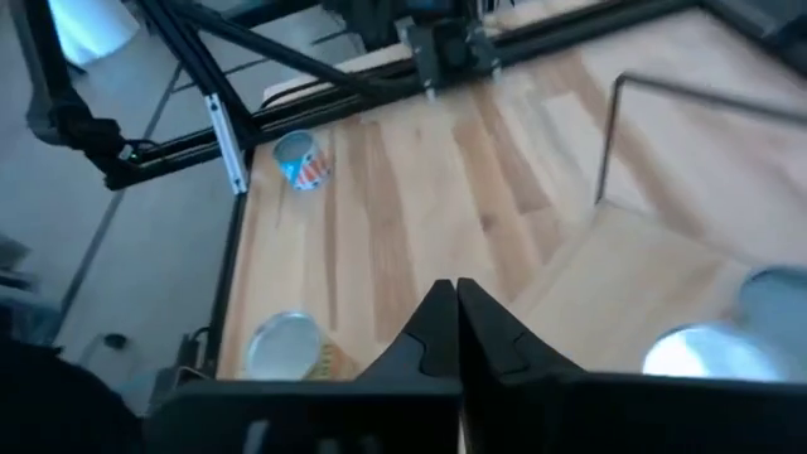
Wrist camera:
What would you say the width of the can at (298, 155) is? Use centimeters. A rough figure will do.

6 cm

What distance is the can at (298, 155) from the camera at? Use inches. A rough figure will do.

22 in

